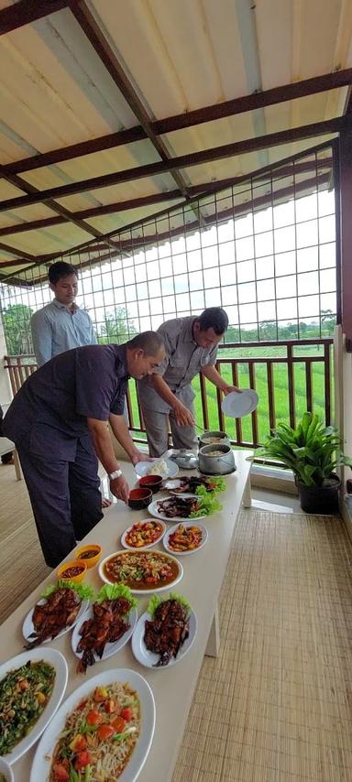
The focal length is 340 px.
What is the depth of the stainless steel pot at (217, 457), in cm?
172.2
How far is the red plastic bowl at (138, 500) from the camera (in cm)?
148.6
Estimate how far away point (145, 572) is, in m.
1.044
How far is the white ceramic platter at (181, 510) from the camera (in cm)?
141.8
